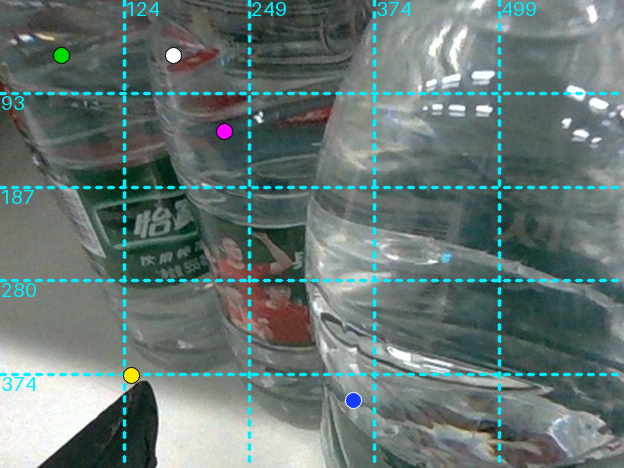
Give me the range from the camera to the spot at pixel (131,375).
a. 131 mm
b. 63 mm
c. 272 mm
c
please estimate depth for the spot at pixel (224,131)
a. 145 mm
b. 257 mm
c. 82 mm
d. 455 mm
a
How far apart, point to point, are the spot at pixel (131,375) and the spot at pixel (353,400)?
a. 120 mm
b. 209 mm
b
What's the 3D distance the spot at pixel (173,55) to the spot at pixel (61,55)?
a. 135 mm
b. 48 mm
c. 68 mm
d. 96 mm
b
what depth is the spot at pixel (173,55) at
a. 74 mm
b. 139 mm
b
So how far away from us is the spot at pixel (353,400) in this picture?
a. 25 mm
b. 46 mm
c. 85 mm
c
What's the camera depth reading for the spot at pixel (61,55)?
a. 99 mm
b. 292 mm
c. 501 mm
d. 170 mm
d
